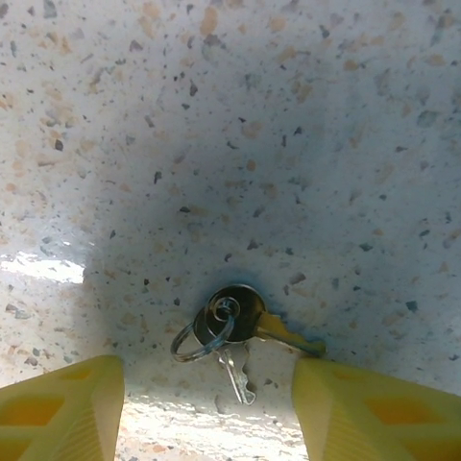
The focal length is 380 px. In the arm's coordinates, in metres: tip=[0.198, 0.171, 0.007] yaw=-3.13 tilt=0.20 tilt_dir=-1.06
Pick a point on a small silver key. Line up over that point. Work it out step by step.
Small silver key: at (232, 354)
Spot straight below the gripper: (210, 371)
Error right in the picture ≈ 0.005 m
Error up in the picture ≈ 0.005 m
Picture right, in the arm's axes = (cos(yaw), sin(yaw)) = (cos(-3.13), sin(-3.13)) = (-1.000, -0.012)
Picture up, in the arm's axes = (-sin(yaw), cos(yaw)) = (0.012, -1.000)
Move = error right × picture right + error up × picture up = 0.005 × (-1.000, -0.012) + 0.005 × (0.012, -1.000) = (-0.005, -0.005) m
New position = tip + move = (0.198, 0.171) + (-0.005, -0.005) = (0.193, 0.166) m
Length of the move = √((-0.005)² + (-0.005)²) = 0.007 m
Lined up to begin with (within 0.02 m)? 0.007 < 0.02, so yes
